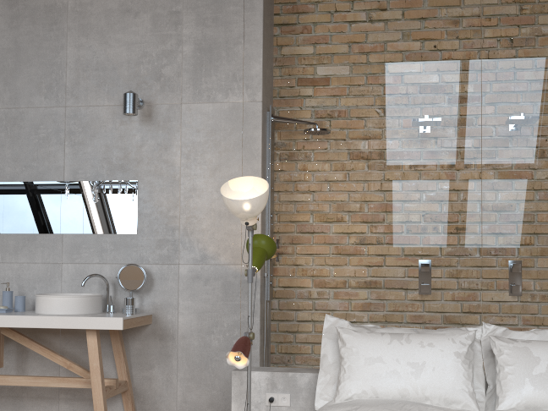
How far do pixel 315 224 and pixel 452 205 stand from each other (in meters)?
0.81

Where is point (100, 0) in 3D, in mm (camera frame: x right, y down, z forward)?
(-1253, -1477, 5488)

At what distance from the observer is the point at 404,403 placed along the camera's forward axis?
3.53 metres

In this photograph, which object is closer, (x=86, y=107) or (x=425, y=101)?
(x=425, y=101)

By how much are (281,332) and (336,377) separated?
612mm

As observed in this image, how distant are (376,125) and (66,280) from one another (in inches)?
98.1

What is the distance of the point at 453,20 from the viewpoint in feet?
14.5

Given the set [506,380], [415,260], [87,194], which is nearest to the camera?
[506,380]

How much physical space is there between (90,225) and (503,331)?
9.63ft

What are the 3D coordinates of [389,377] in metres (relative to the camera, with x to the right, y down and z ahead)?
(0.57, 0.85, 3.68)

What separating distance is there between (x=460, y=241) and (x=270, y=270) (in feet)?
3.69

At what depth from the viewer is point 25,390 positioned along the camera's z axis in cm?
534

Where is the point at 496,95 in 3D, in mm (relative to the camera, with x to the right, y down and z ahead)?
(1285, -630, 4329)

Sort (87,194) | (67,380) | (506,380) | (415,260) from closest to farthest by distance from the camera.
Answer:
(506,380)
(415,260)
(67,380)
(87,194)

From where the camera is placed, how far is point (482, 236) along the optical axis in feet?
14.0

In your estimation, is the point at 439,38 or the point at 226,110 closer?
the point at 439,38

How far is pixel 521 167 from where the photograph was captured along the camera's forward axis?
4.27 metres

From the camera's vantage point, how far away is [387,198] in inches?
173

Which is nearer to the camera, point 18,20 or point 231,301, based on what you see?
point 231,301

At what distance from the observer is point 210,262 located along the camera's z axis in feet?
17.0

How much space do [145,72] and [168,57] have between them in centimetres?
20

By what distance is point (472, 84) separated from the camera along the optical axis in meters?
4.36

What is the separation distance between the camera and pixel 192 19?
5356 millimetres
